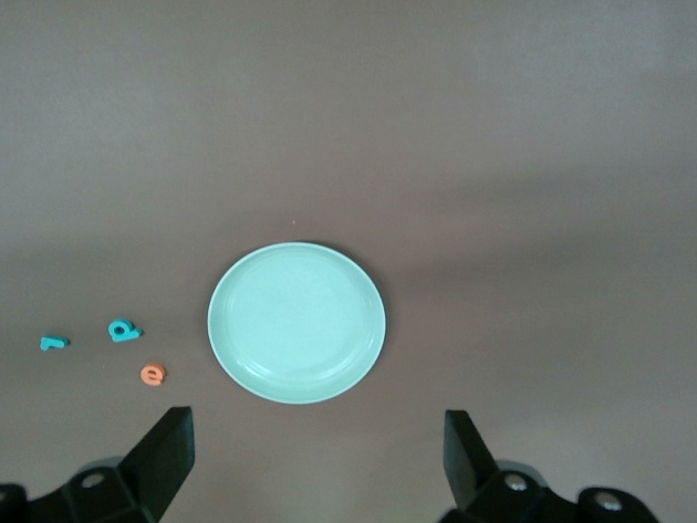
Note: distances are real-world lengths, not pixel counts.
Prompt: Work out how far the spot at (187, 40) is from the spot at (539, 354). Answer in a sentence.
Response: The spot at (187, 40) and the spot at (539, 354) are 52.5 centimetres apart.

Prompt: Say the depth of the spot at (539, 354). Answer in a sentence.
Response: The spot at (539, 354) has a depth from the camera of 52.7 centimetres.

Prompt: Depth of the spot at (302, 446) minus depth of the spot at (465, 479)? Answer in a sentence.
Response: The depth of the spot at (302, 446) minus the depth of the spot at (465, 479) comes out to 43.7 centimetres.

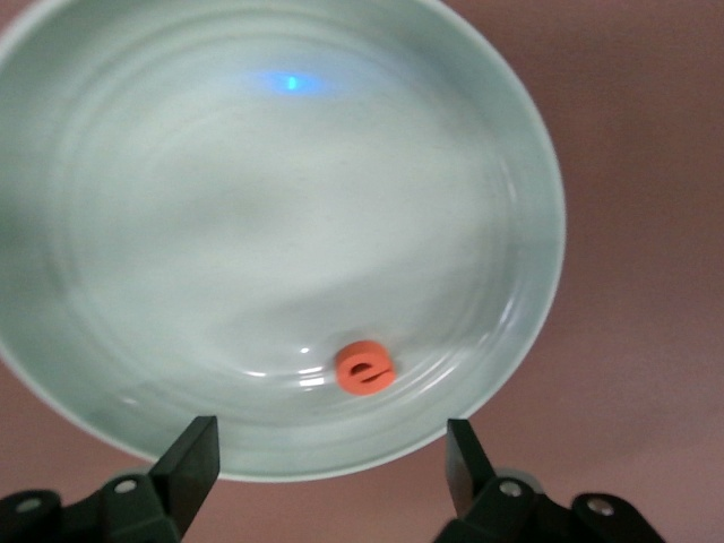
Prompt: Work out how far the spot at (187, 98) is from the spot at (184, 423). Answer in a sentence.
Response: The spot at (187, 98) and the spot at (184, 423) are 13.6 centimetres apart.

Prompt: Say the depth of the spot at (95, 87). Answer in a sentence.
Response: The spot at (95, 87) has a depth from the camera of 12.9 centimetres.

Prompt: Depth of the spot at (153, 422) minus depth of the spot at (187, 98)? Answer in a sentence.
Response: The depth of the spot at (153, 422) minus the depth of the spot at (187, 98) comes out to 4.9 centimetres.

